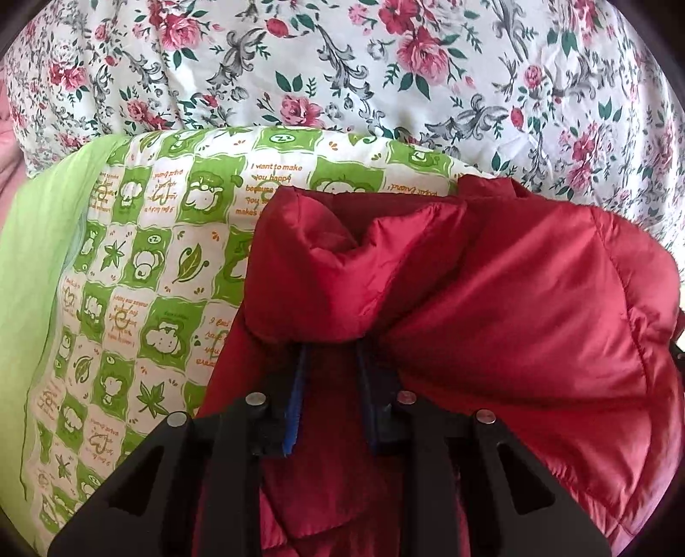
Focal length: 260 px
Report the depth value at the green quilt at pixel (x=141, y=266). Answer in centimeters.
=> ~15 cm
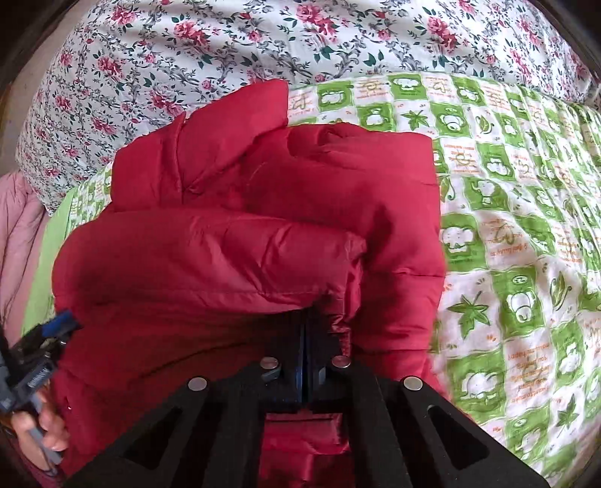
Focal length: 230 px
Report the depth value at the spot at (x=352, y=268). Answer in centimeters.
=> ~10 cm
